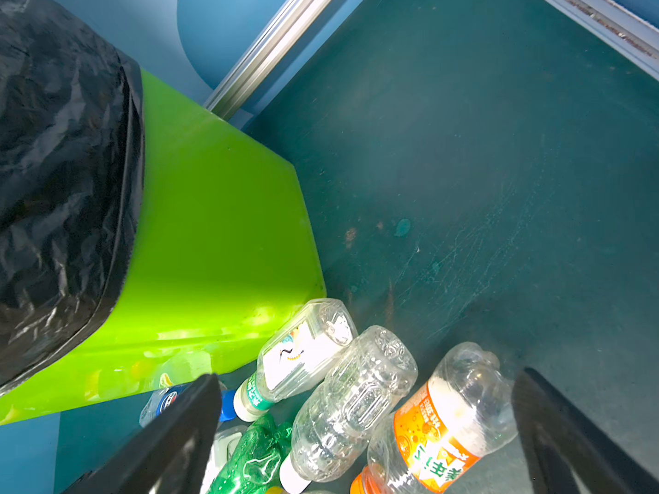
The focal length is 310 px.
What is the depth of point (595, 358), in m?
0.22
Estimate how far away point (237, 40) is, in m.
0.45
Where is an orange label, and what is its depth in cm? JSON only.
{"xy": [438, 459], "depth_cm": 21.4}
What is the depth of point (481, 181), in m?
0.30
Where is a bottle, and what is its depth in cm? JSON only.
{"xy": [371, 380], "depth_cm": 25.2}
